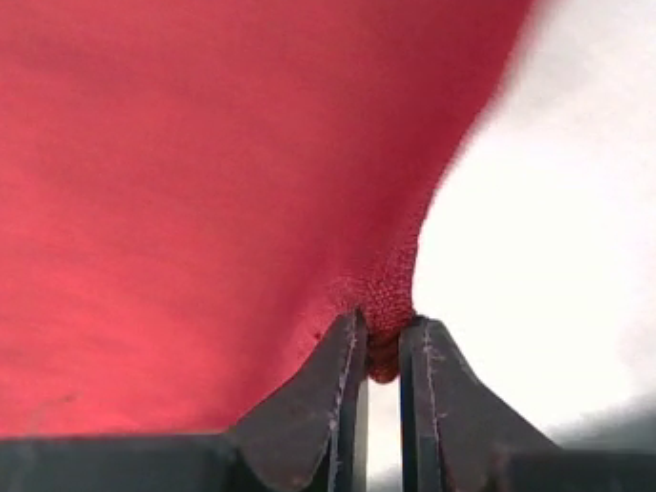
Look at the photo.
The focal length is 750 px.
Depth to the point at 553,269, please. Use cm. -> Around 29.5 cm
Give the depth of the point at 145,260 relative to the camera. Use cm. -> Around 33.4 cm
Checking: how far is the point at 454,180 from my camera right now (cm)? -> Around 29.0 cm
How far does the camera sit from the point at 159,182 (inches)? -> Around 12.4 in
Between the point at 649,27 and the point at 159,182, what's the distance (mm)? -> Around 198 mm
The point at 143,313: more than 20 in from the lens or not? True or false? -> False
